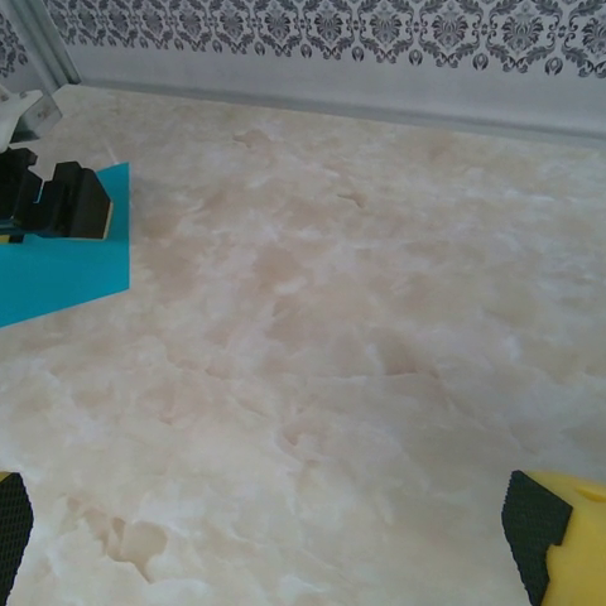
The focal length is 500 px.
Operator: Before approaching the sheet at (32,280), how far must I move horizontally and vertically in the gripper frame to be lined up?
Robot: The gripper should go 21.5cm to the left and 10.4cm down.
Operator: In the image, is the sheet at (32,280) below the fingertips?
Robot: No.
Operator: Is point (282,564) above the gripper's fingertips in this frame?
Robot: No.
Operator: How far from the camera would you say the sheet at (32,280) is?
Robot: The camera is 45.8cm from the sheet at (32,280).
